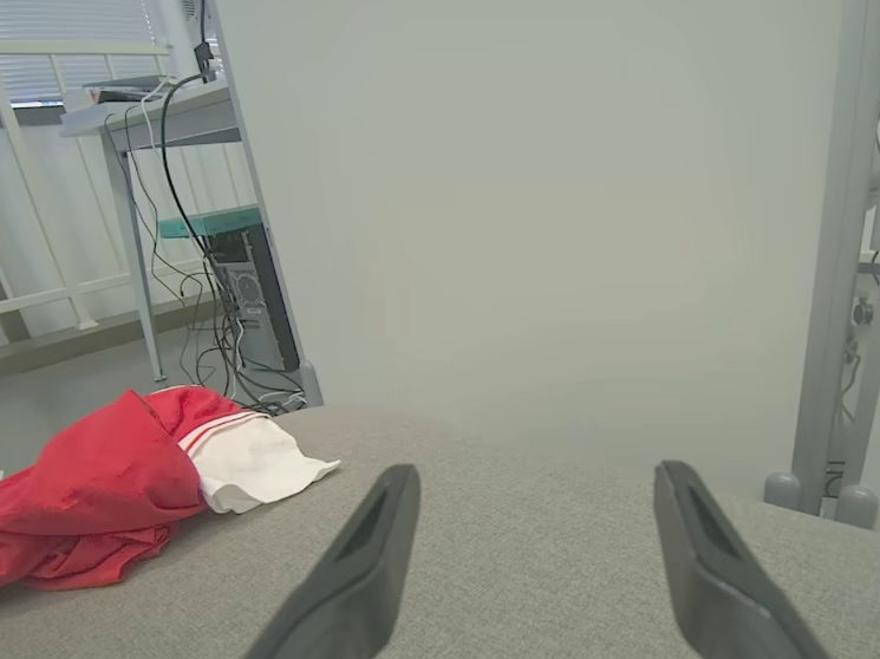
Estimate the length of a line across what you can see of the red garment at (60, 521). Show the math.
Physical span ≈ 8.4 cm
Edges: (24, 470), (104, 583)
Apparent span = sqrt((104 - 24)^2 + (583 - 470)^2) = 138 px
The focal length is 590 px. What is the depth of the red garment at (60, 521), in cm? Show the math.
Depth = focal length * physical span / apparent span = 590 * 8.4 / 138 = 35.9 cm
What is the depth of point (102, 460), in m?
0.36
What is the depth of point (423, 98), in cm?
75.7
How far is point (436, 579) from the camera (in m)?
0.33
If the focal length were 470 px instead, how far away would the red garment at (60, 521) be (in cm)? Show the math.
Depth = focal length * physical span / apparent span = 470 * 8.4 / 138 = 28.6 cm
